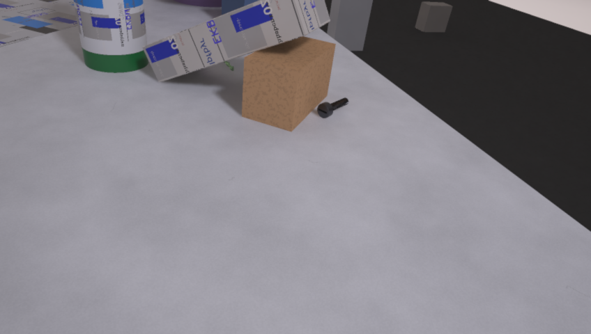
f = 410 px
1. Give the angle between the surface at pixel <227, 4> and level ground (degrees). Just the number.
90
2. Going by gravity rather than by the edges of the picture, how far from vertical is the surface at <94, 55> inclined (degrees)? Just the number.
1
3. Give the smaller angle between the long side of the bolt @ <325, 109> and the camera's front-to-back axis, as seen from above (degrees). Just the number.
37
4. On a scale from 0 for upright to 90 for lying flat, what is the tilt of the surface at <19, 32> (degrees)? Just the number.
90
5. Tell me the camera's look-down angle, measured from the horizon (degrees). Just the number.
33
